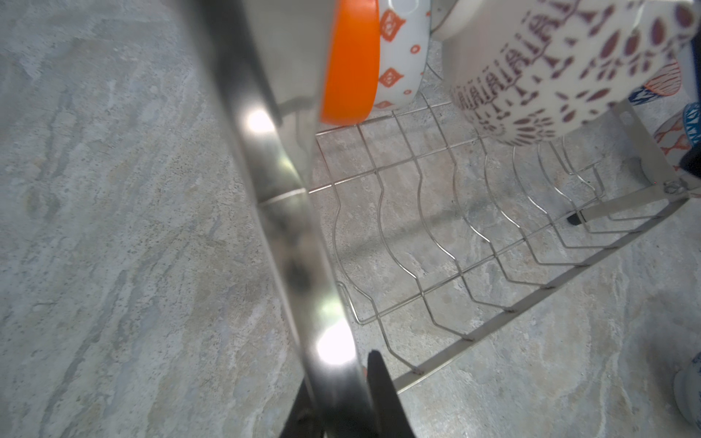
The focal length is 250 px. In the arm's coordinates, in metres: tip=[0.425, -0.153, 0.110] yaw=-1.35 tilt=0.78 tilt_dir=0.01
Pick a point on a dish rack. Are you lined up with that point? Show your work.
Dish rack: pixel (454, 206)
Going straight down, the gripper lands at: (343, 366)
Offset right in the image ~ 0.136 m
Offset up in the image ~ 0.108 m
Image right, in the arm's axes = (cos(yaw), sin(yaw)) = (cos(-1.35), sin(-1.35)) = (0.219, -0.976)
Image up, in the arm's axes = (-sin(yaw), cos(yaw)) = (0.976, 0.219)
Move = offset right * image right + offset up * image up = 0.136 * (0.219, -0.976) + 0.108 * (0.976, 0.219) = (0.135, -0.109) m
Target = tip + move = (0.425, -0.153) + (0.135, -0.109) = (0.560, -0.262) m
Distance to move = sqrt(0.135**2 + (-0.109)**2) = 0.174 m
Lined up (within 0.02 m)? 0.174 >= 0.02, so no
